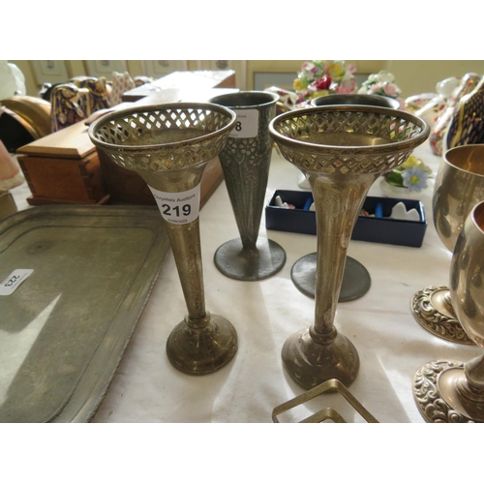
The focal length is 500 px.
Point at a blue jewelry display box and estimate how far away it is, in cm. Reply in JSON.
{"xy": [362, 225], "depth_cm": 49.8}
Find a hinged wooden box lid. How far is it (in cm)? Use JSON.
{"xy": [62, 143], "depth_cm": 55.3}
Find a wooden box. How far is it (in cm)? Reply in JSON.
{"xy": [183, 82], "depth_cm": 70.1}
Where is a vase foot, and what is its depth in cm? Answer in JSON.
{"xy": [348, 283], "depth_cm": 45.7}
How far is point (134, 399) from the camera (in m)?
0.374
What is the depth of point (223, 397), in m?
0.373
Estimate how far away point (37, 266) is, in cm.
47.7
